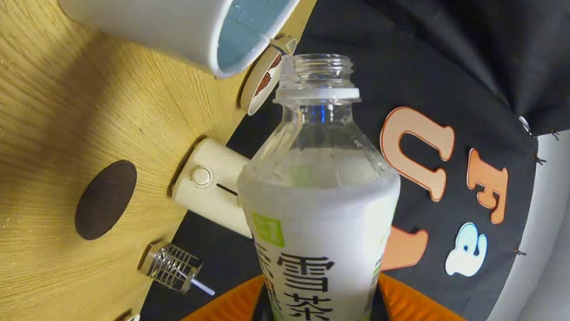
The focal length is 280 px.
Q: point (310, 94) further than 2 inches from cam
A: Yes.
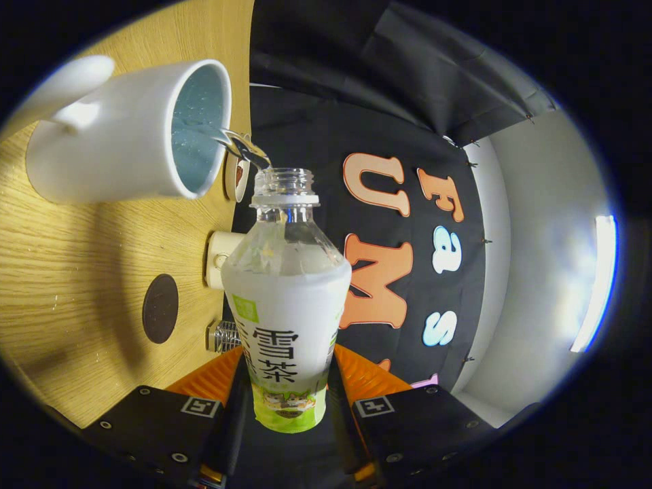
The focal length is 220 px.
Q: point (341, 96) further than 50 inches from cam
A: No.
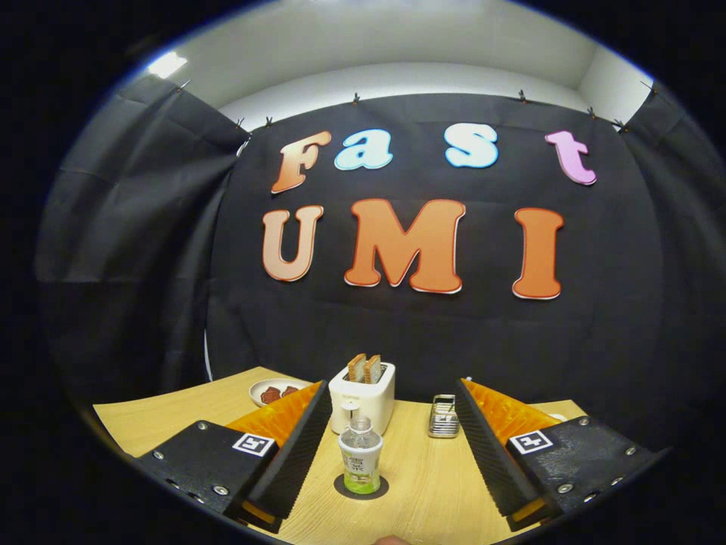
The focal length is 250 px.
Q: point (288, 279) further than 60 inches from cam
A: No.
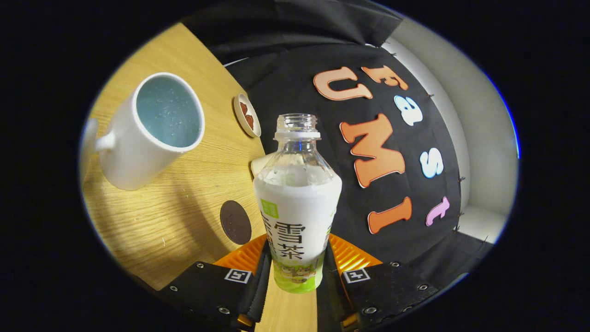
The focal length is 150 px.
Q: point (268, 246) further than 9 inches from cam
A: No.
